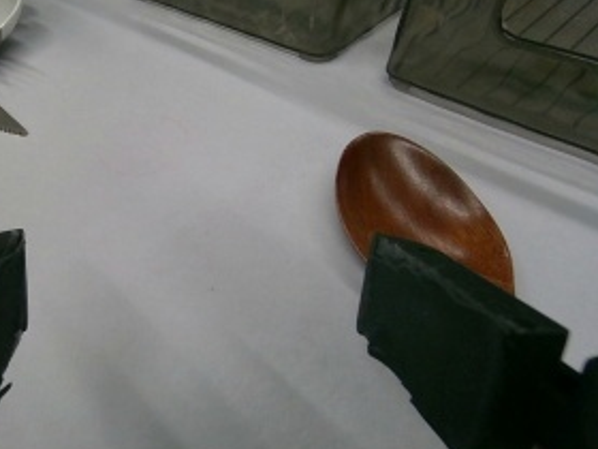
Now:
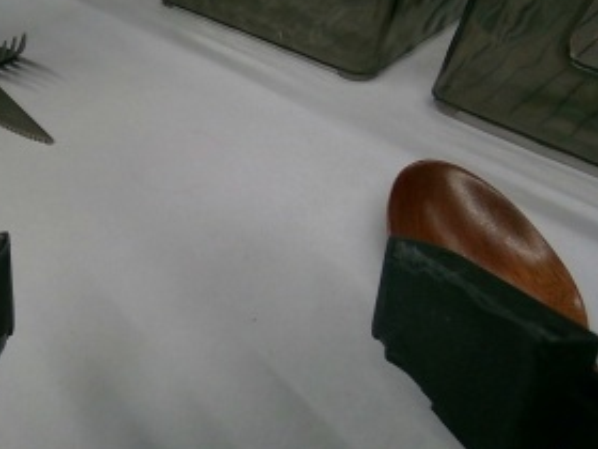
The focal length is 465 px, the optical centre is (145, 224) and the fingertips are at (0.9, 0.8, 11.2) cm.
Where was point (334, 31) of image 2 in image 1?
[294, 16]
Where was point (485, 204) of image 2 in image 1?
[427, 170]
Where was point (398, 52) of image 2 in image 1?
[355, 33]
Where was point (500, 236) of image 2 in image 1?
[441, 200]
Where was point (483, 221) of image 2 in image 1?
[426, 187]
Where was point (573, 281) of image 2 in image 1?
[503, 236]
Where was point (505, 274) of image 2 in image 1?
[446, 239]
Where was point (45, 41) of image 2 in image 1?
[22, 37]
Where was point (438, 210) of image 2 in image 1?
[384, 179]
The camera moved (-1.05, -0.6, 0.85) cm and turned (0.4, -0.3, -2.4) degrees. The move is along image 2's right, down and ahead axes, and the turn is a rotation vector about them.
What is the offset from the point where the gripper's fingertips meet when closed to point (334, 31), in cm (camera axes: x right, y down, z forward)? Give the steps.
Match in image 1: (294, 16)
Lens distortion: small
Without the rotation = (294, 16) rotated by (-0.4, 0.3, 2.4) degrees = (305, 26)
Shift in x = 305 - 334 = -29 px
Pixels from centre = 305 - 145 = 160 px
Depth = (focal length * move right - pixels from centre * move ahead) / shift = (465 * (-1.05) - 160 * 0.85) / (-29) = (-488.25 - 136) / (-29) = -624.25 / (-29) = 21.5 cm
Right of the camera = (x - centre x) * depth / focal length = (334 - 145) * 21.5 / 465 = 8.7 cm
Down from the camera = (y - centre y) * depth / focal length = (31 - 224) * 21.5 / 465 = -8.9 cm
From the fingertips = (right, down, depth) - fingertips = (8.7, -8.9, 21.5) - (0.9, 0.8, 11.2) = (7.8, -9.7, 10.3) cm
Between the fingers? no
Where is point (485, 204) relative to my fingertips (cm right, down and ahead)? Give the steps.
Match in image 1: (427, 170)
Lens distortion: small
Without the rotation = (427, 170) rotated by (-0.4, 0.3, 2.4) degrees = (432, 185)
Shift in x = 432 - 485 = -53 px
Pixels from centre = 432 - 145 = 287 px
Depth = (focal length * move right - pixels from centre * move ahead) / shift = (465 * (-1.05) - 287 * 0.85) / (-53) = (-488.25 - 243.95) / (-53) = -732.2 / (-53) = 13.8 cm
Right of the camera = (x - centre x) * depth / focal length = (485 - 145) * 13.8 / 465 = 10.1 cm
Down from the camera = (y - centre y) * depth / focal length = (204 - 224) * 13.8 / 465 = -0.6 cm
From the fingertips = (right, down, depth) - fingertips = (10.1, -0.6, 13.8) - (0.9, 0.8, 11.2) = (9.2, -1.4, 2.6) cm
Between the fingers? no
